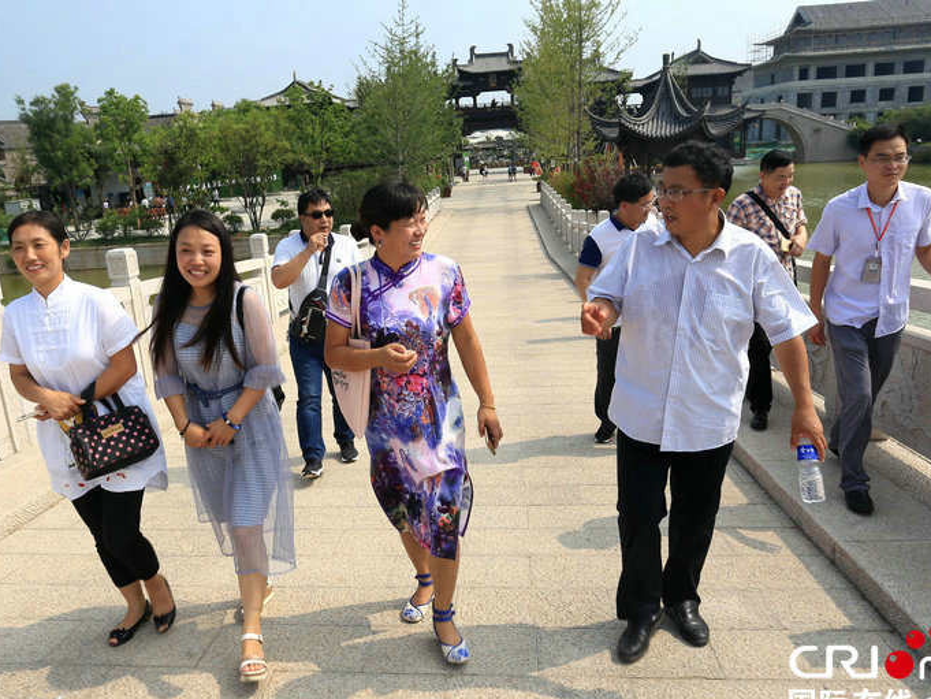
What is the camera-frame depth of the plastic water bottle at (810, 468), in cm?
252.9
